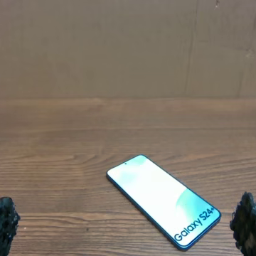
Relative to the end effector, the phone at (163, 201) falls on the right.
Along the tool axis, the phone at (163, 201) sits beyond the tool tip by 15.8 cm.
